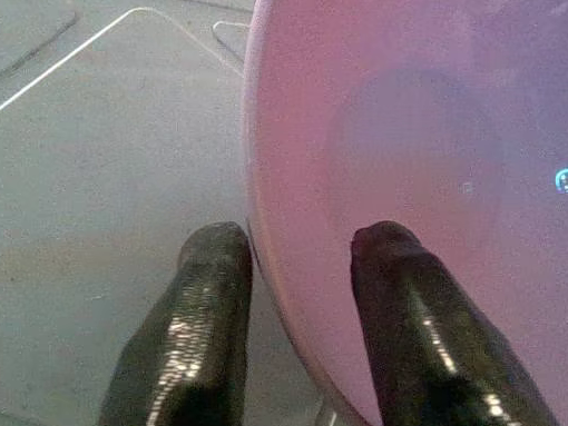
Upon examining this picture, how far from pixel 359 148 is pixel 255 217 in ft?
0.175

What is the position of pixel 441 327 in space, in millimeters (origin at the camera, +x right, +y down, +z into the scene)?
(22, 16, 63)

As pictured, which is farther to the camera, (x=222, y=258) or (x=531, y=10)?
(x=531, y=10)

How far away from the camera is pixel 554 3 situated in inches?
4.89

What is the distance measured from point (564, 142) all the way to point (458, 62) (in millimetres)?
45

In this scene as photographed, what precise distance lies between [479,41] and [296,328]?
0.340 feet

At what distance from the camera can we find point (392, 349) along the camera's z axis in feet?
0.218

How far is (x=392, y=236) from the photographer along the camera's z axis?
80 mm

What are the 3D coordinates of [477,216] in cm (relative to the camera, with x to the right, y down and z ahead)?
(6.0, 0.1, 13.9)

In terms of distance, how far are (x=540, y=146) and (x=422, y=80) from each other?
0.047 m

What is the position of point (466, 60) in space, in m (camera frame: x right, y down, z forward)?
(0.052, -0.044, 0.129)

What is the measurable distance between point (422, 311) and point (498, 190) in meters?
0.092

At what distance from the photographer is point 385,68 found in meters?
0.122

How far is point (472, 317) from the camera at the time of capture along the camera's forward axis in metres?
0.065

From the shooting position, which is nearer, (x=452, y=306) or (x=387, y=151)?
(x=452, y=306)

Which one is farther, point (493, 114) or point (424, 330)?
point (493, 114)

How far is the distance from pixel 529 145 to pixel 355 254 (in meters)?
0.093

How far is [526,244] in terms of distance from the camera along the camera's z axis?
0.456 ft

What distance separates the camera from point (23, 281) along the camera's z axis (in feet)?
0.329

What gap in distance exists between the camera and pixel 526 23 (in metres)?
0.126

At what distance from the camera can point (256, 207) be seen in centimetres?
7.7
